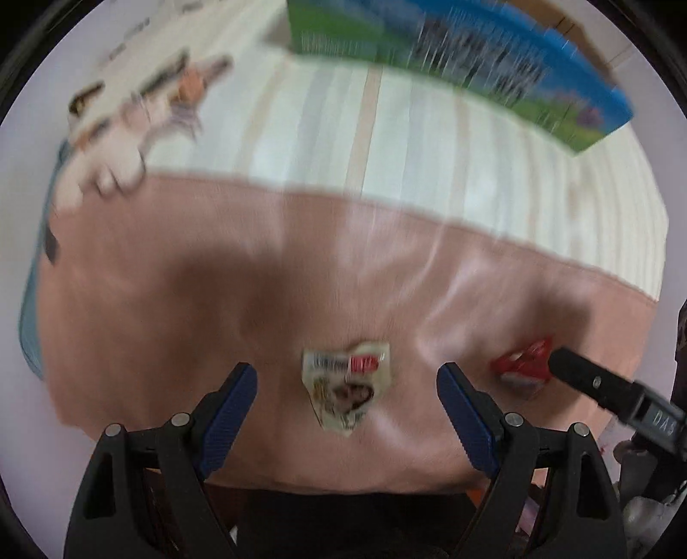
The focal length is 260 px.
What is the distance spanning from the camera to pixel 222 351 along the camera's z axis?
15.9 centimetres

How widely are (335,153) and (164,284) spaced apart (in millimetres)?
149

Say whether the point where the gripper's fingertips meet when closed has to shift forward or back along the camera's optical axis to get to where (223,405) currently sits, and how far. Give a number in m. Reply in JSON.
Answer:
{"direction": "back", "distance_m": 0.052}

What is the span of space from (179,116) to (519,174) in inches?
10.90

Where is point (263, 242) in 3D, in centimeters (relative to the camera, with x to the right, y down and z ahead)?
(-5.2, -3.1, 16.1)

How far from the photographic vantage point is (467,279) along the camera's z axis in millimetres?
168

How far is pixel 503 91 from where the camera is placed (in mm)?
144

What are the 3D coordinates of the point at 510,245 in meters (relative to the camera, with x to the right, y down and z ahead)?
(0.123, -0.034, 0.168)

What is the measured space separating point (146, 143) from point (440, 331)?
0.26 meters

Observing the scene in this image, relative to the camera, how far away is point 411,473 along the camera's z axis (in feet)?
0.55

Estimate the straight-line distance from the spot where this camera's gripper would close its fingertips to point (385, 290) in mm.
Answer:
56

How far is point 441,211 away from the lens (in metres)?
0.17

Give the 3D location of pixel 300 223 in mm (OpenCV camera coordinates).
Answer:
(-29, -43, 163)

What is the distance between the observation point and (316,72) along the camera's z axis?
0.16 meters

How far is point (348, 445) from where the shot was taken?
165 mm

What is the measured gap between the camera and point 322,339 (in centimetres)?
16.5

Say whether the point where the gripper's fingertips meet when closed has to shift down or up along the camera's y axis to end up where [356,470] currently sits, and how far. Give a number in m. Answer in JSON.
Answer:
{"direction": "down", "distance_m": 0.100}

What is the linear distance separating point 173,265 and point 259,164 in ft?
0.30

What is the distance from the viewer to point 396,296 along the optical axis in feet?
0.55

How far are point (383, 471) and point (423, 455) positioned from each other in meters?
0.03

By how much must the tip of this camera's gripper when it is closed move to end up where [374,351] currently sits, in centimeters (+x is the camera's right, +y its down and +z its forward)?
(1.9, 0.4, 3.6)

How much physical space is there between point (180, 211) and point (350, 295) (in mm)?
131
